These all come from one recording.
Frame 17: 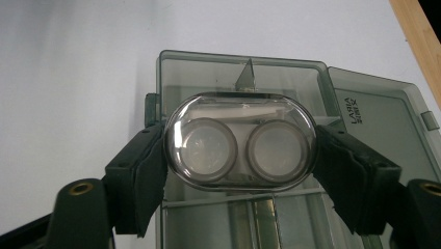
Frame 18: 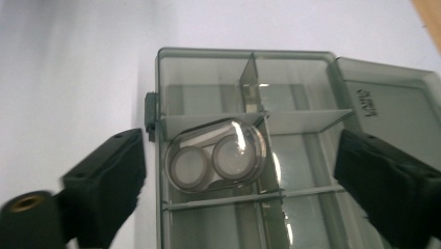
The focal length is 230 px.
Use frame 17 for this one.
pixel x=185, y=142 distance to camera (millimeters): 77
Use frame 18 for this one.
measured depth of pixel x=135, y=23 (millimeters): 201
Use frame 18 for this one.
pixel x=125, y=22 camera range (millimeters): 200
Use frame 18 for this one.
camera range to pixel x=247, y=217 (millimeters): 153
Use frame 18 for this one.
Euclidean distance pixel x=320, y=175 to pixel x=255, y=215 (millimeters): 61
